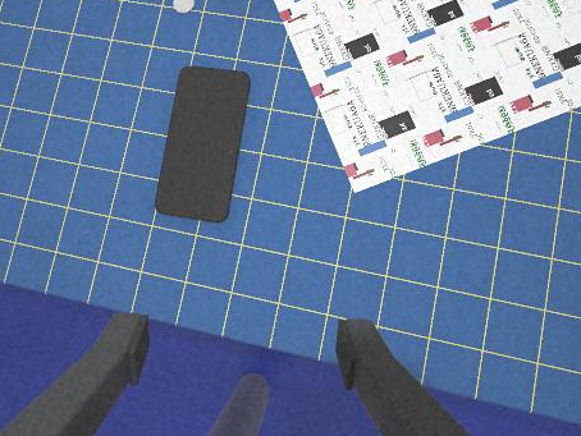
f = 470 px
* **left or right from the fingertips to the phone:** Left.
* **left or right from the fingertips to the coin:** Left.
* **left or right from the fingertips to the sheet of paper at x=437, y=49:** Right.
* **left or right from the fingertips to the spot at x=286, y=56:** Right.
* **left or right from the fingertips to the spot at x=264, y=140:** Right.
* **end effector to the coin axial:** 37.2 centimetres.
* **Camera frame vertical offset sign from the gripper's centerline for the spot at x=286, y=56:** Up.
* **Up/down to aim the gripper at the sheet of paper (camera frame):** Up.
